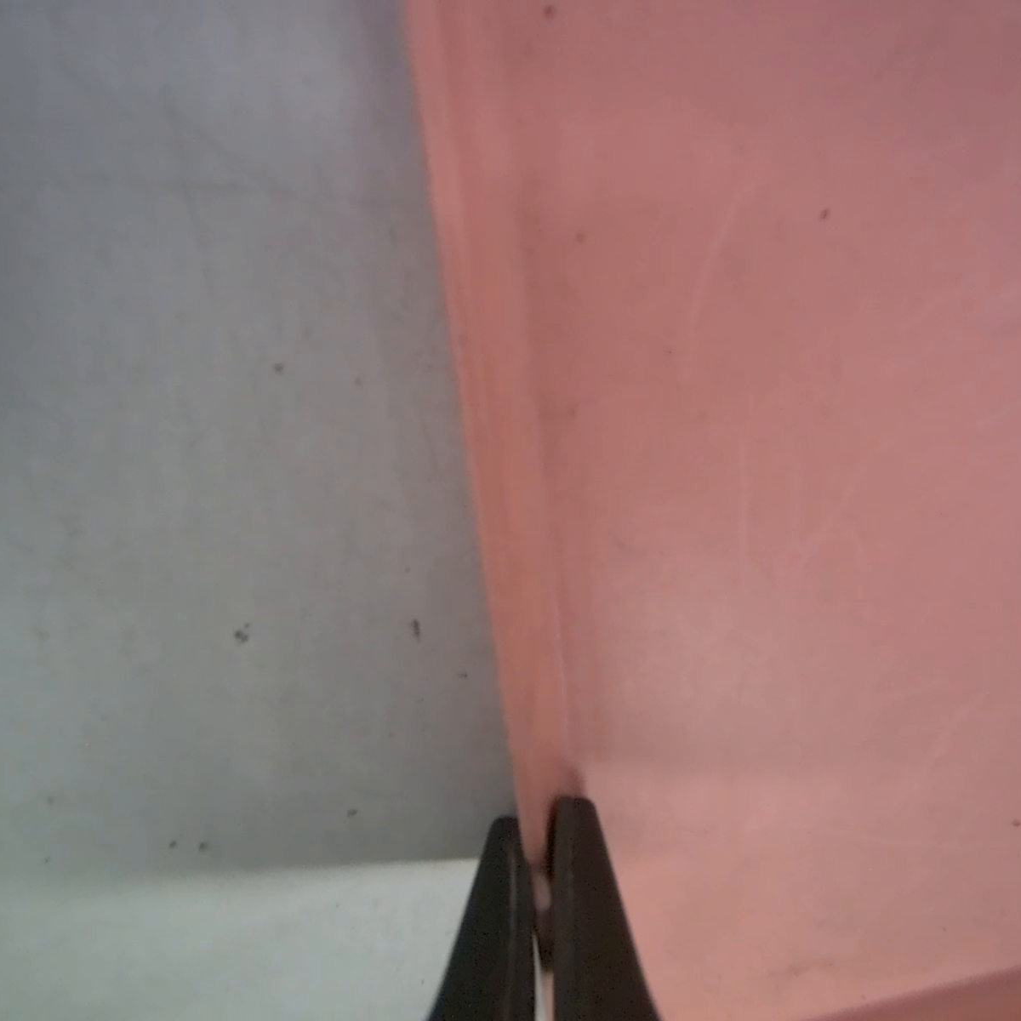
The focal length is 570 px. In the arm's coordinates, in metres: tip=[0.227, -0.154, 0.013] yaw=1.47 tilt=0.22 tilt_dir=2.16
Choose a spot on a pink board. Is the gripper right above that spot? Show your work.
Pink board: at (874, 270)
Where the gripper would land: (499, 830)
Gap right in the picture ≈ 0.049 m
Gap up in the picture ≈ 0.082 m
Picture right, in the arm's axes = (cos(yaw), sin(yaw)) = (cos(1.47), sin(1.47)) = (0.101, 0.995)
Picture up, in the arm's axes = (-sin(yaw), cos(yaw)) = (-0.995, 0.101)
Move = gap right * picture right + gap up * picture up = 0.049 * (0.101, 0.995) + 0.082 * (-0.995, 0.101) = (-0.077, 0.057) m
New position = tip + move = (0.227, -0.154) + (-0.077, 0.057) = (0.150, -0.097) m
Distance to move = sqrt((-0.077)^2 + 0.057^2) = 0.096 m
Lined up (within 0.02 m)? 0.096 >= 0.02, so no
